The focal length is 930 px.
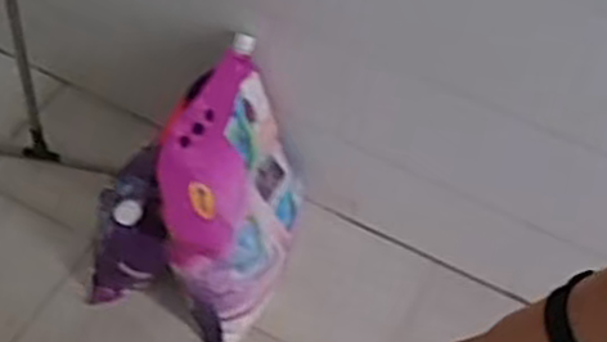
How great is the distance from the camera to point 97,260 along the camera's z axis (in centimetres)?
176.6

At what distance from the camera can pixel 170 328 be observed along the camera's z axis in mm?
1772

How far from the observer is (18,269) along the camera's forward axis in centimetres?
185.0

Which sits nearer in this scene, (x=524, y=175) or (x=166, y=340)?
(x=524, y=175)

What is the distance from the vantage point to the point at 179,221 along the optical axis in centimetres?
151.6

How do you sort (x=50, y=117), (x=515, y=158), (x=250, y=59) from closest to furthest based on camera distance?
(x=515, y=158) < (x=250, y=59) < (x=50, y=117)

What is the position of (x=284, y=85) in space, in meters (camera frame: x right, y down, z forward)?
(-0.034, -0.158, 1.729)

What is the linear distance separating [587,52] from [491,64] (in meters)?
0.15

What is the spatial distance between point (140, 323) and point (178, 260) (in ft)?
0.89

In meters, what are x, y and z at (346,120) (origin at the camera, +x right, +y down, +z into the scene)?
(0.079, -0.093, 1.713)

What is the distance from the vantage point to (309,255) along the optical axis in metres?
1.86

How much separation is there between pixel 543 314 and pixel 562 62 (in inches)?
26.44

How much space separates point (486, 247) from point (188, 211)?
0.58 metres

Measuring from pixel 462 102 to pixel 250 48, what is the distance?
0.42m

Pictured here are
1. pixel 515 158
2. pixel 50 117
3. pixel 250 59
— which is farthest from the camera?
pixel 50 117

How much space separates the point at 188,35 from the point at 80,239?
478 mm

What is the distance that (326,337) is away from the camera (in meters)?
1.77

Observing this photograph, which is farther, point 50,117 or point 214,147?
point 50,117

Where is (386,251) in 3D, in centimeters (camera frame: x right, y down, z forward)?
(16.8, 16.3, 188.4)

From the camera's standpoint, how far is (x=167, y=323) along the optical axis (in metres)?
1.78

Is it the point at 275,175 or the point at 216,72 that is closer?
the point at 216,72

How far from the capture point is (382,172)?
5.808ft

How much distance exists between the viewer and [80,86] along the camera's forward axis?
2.04 metres
